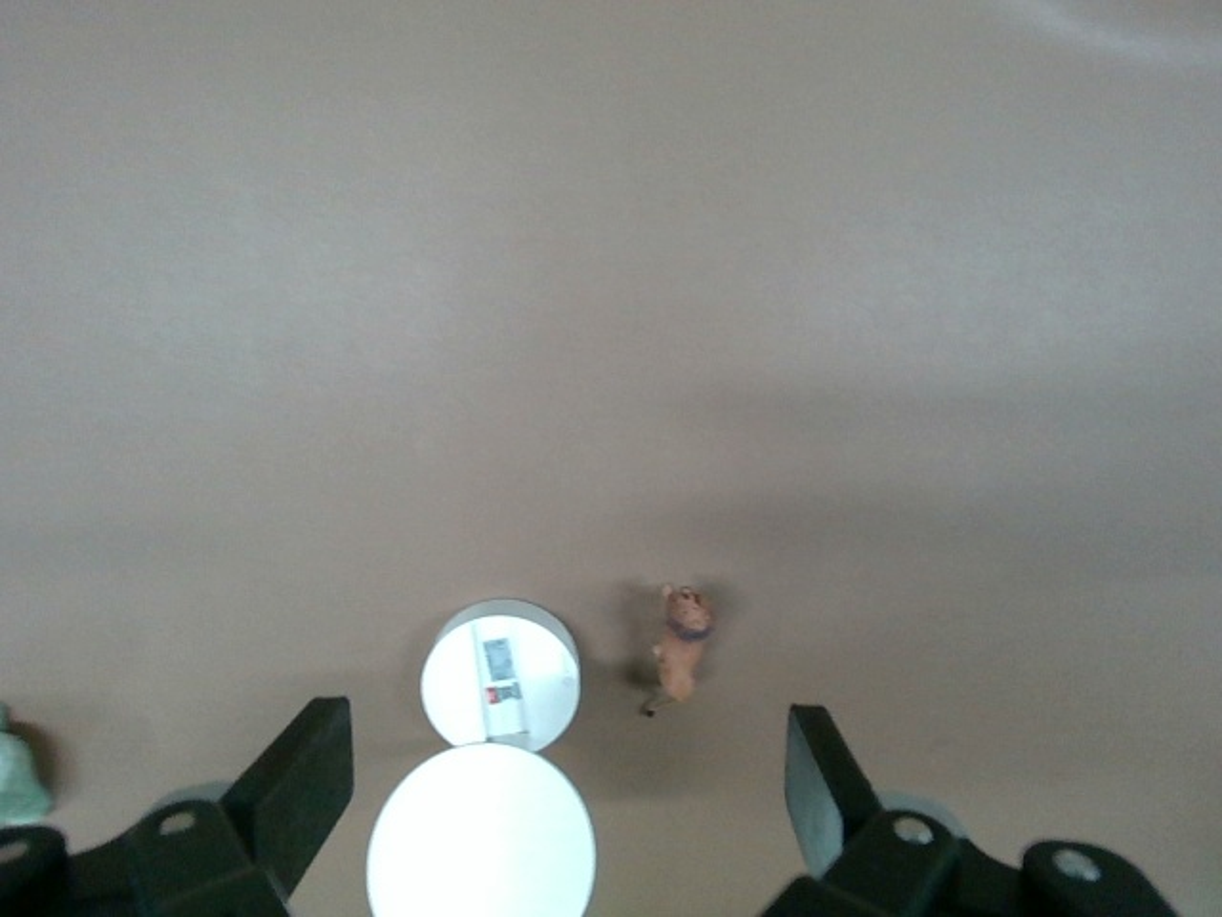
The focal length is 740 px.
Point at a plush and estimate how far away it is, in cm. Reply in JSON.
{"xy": [690, 616], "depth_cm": 53.1}
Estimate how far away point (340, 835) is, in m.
0.61
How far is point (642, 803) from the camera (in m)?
0.62
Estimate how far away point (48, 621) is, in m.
0.56
